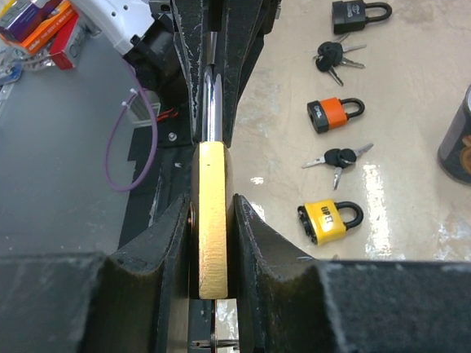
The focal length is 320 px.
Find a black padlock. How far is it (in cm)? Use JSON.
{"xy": [349, 14], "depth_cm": 50.0}
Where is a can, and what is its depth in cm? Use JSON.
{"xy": [455, 147], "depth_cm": 32.6}
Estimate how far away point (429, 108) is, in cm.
41.1
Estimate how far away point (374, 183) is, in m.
0.39
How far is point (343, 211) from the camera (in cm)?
38.3
